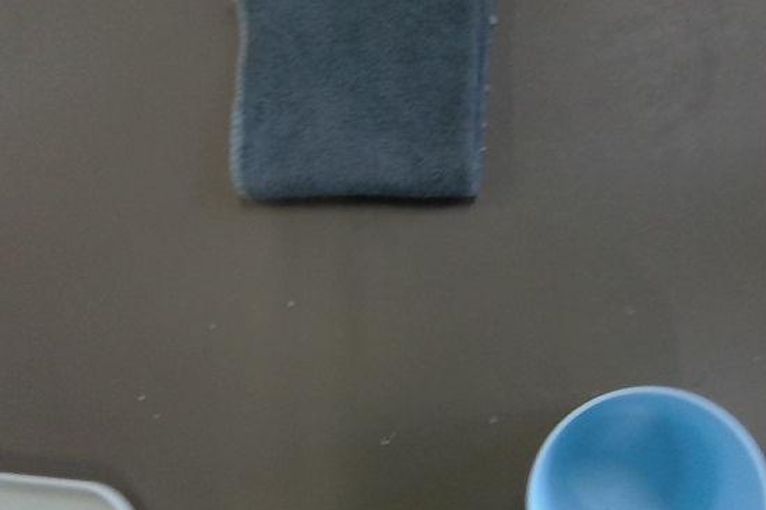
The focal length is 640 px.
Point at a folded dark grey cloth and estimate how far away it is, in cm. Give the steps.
Pixel: (363, 98)
Edges: (235, 101), (484, 101)
Apparent span = 484 - 235 = 249 px
Actual span ≈ 12.5 cm
Depth = focal length · actual span / apparent span = 640 · 12.5 / 249 = 32.1 cm
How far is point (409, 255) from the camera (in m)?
0.315
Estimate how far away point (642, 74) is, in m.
0.297
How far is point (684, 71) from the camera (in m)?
0.294
